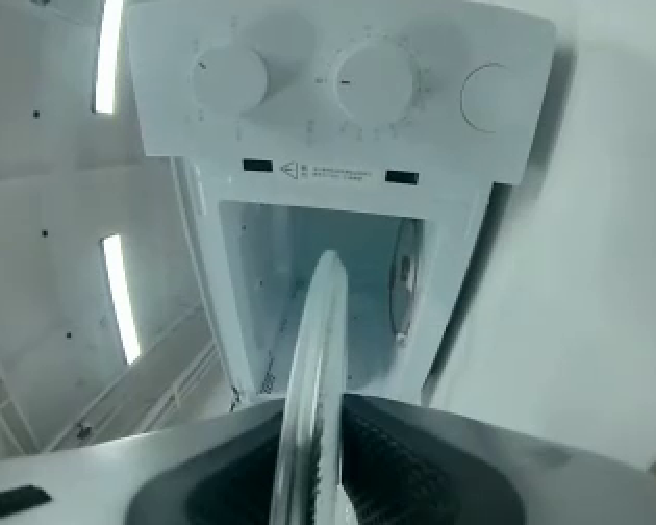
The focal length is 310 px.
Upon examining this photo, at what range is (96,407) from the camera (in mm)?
2493

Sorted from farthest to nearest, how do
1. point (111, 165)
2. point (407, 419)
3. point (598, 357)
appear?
point (111, 165), point (598, 357), point (407, 419)

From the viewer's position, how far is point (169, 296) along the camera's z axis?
404.3cm

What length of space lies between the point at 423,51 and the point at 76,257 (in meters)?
3.476

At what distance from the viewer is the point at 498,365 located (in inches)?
8.33

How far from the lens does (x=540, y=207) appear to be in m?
0.170

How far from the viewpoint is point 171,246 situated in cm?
399.2

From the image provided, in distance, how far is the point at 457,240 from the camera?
0.761ft

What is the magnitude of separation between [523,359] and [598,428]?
0.078 metres

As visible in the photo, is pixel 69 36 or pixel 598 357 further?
pixel 69 36

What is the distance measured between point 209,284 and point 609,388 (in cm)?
29.7

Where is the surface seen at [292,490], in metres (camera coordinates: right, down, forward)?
(-0.011, 0.069, 0.084)

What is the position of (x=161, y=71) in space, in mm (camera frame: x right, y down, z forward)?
(-93, -104, 145)

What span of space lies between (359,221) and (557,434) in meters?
0.420

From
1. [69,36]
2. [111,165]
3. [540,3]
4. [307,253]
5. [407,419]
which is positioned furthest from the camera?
[111,165]

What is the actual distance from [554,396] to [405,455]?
11.9 centimetres

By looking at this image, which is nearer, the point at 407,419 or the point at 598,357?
the point at 407,419

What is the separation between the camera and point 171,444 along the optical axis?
6.9 centimetres

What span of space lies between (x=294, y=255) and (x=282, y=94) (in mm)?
413

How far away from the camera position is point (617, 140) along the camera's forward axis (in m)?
0.101

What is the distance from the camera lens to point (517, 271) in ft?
0.648

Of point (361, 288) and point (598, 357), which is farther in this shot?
point (361, 288)

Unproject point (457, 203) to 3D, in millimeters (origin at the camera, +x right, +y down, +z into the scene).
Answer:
(93, -42, 214)
